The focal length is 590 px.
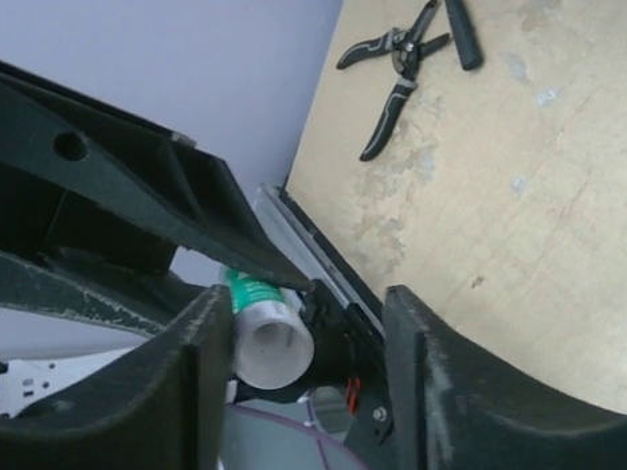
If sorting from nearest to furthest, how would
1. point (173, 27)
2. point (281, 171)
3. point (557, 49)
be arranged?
point (557, 49) < point (173, 27) < point (281, 171)

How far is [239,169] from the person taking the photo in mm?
788

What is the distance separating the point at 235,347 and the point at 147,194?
0.052m

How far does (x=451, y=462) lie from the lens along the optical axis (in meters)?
0.084

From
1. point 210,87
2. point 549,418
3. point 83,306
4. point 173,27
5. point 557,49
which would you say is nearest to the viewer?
point 549,418

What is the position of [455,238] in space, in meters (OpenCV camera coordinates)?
(0.126, 0.003, 0.514)

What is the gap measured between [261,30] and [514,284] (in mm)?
430

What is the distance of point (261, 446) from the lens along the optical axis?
2.628ft

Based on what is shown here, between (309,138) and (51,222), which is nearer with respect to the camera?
(51,222)

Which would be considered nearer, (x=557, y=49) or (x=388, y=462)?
(x=557, y=49)

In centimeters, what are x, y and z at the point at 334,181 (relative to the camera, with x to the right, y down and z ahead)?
(2.5, -6.2, 68.4)

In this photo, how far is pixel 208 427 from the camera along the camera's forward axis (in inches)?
4.56

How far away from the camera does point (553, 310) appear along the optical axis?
427 mm

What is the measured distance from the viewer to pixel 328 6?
71.3 centimetres

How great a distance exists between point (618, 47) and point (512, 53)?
91 millimetres

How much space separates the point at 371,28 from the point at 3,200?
1.705ft

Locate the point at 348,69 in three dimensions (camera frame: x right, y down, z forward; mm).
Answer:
(40, -190, 667)

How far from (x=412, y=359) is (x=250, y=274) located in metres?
0.065

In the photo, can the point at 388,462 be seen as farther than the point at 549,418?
Yes

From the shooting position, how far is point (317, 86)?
28.44 inches

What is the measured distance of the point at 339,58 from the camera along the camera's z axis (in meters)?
0.681

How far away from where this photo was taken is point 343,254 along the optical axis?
0.665 m

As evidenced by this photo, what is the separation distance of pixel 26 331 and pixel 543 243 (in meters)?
0.637
